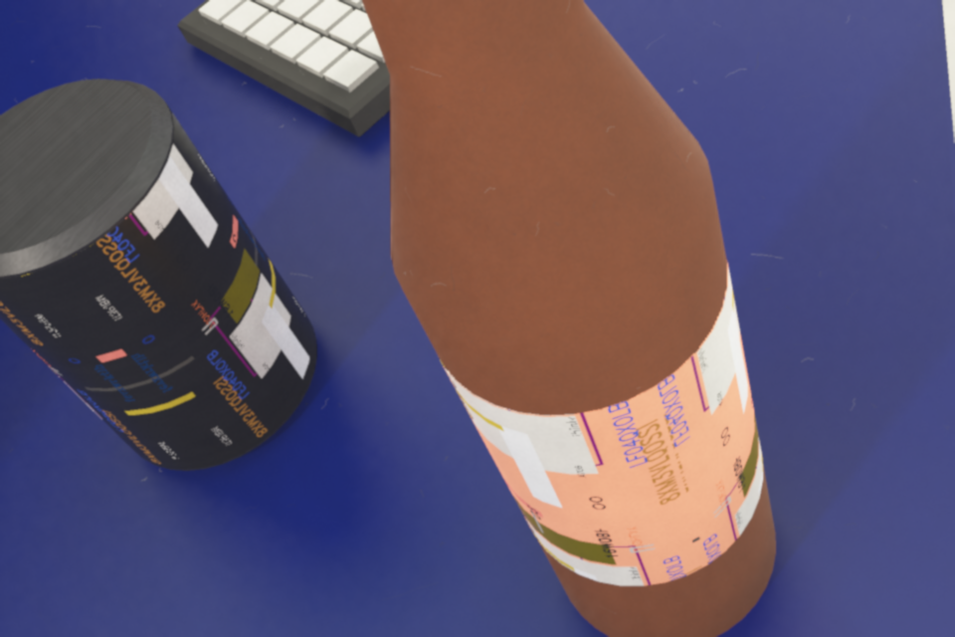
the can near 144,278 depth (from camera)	30.3 centimeters
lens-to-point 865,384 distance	32.0 centimeters
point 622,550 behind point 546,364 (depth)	5.5 centimeters
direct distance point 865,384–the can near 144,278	20.3 centimeters
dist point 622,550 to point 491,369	7.1 centimeters
